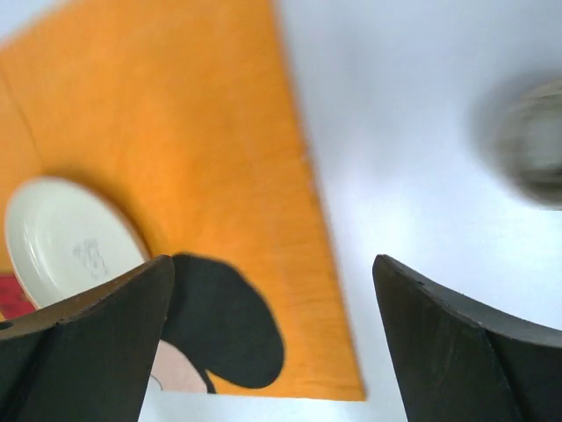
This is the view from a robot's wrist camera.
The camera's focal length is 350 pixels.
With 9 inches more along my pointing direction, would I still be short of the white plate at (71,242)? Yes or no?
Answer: no
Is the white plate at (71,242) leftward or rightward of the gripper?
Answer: left
